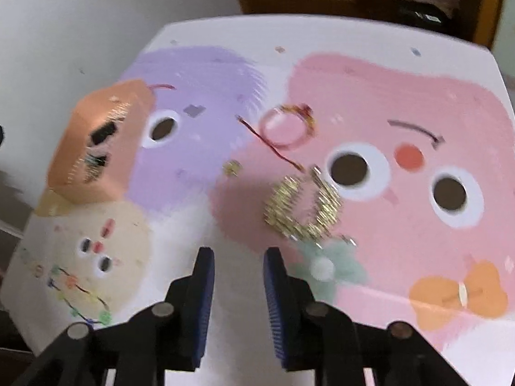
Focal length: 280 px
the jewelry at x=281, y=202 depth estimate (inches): 10.6
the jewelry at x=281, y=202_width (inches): 2.7
